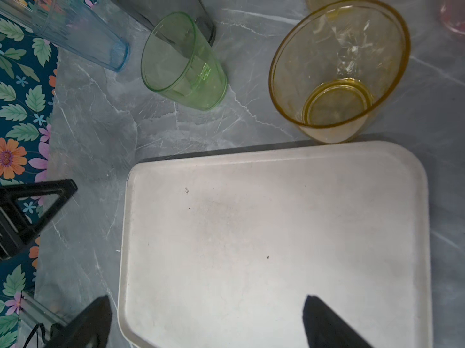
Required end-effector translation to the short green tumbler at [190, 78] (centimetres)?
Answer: 1.3 left, 7.8 up, 19.4 forward
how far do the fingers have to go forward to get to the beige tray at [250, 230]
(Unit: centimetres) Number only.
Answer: 14.6
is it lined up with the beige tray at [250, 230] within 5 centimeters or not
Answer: no
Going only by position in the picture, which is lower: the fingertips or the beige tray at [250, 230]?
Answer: the fingertips
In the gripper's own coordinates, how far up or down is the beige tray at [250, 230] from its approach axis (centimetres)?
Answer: 7.5 down
